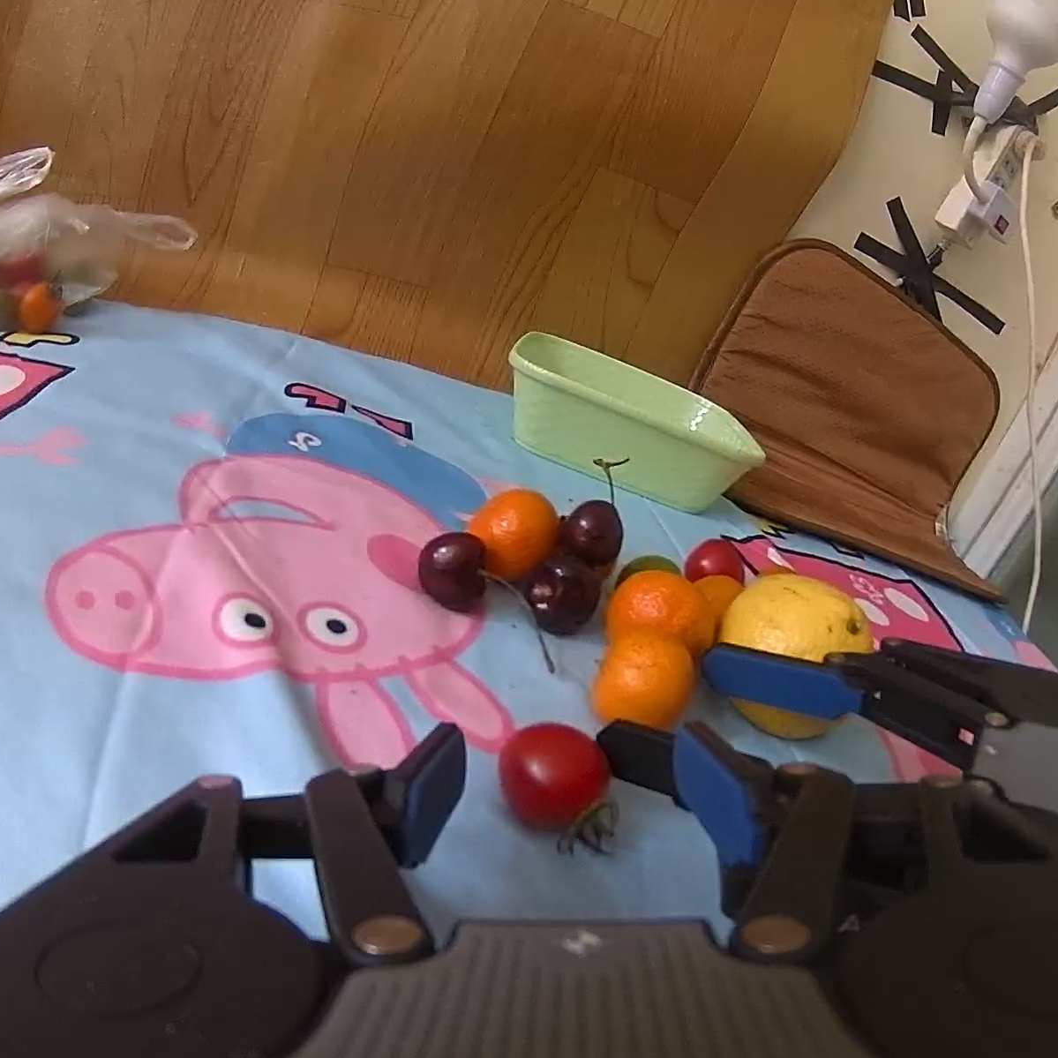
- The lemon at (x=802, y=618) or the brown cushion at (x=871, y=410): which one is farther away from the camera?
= brown cushion
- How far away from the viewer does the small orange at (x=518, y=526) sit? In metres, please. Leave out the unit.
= 0.249
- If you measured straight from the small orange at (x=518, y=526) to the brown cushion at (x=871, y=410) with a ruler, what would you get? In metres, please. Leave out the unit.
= 0.508
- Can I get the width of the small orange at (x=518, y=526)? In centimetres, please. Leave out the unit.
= 3.2
